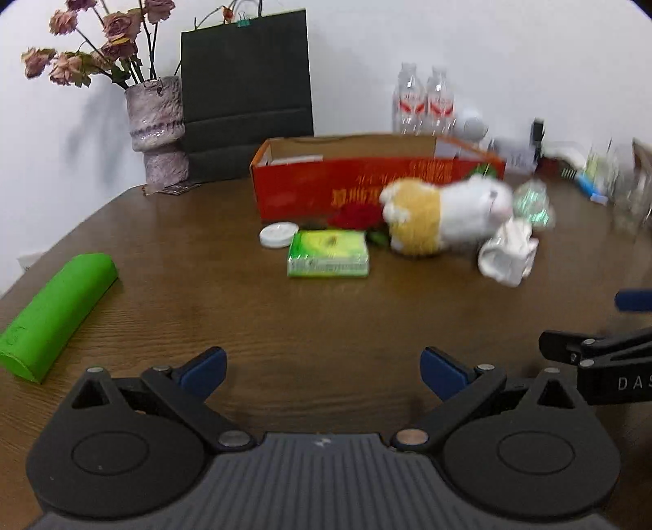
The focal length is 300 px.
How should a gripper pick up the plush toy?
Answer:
Close gently around the middle of its body, since it is soft and will squash under pressure.
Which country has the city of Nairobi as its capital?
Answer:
Nairobi is the capital of Kenya.
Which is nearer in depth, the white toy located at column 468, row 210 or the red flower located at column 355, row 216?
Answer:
The white toy.
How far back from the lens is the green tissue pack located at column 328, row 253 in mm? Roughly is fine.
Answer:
Roughly 249 millimetres.
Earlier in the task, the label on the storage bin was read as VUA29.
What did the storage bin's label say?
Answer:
The storage bin's label said VUA29.
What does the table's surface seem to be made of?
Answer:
Brown wood or a wood-look finish
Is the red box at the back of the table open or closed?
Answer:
The red box is open at the top.
